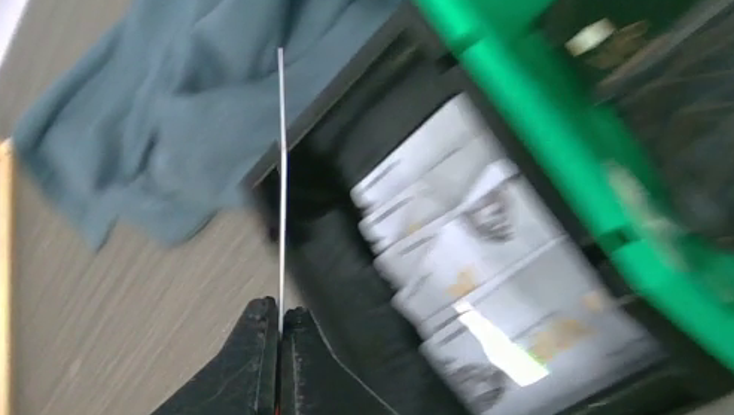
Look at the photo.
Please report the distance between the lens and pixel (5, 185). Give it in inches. I'd say 23.2 in.
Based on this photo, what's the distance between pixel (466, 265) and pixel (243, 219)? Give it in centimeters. They're about 17.2 cm apart.
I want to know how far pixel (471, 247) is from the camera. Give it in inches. Around 11.7 in.
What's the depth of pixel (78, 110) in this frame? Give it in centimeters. It's about 50.8 cm away.
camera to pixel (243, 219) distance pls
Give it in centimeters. Maybe 41.4 cm.
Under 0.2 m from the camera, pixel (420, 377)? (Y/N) N
